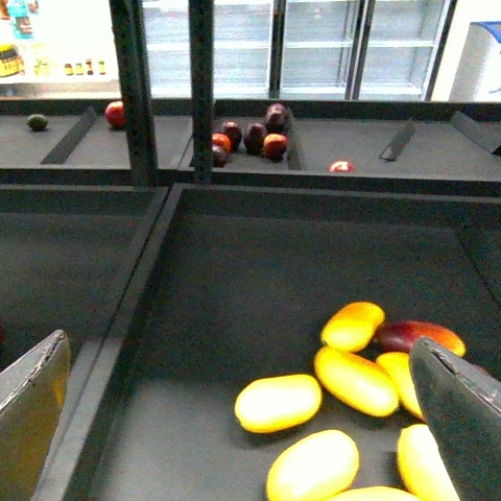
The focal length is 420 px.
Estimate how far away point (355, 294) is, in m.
0.741
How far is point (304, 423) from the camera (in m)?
0.517
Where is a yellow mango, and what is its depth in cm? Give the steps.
Location: (280, 402)
Endpoints: (235, 410), (321, 397)
Size in pixels = sqrt((321 - 235)^2 + (410 - 397)^2) = 87 px
Real size ≈ 10.7 cm
Depth = focal length * real size / size in pixels = 420 * 10.7 / 87 = 51.7 cm
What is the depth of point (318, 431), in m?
0.506
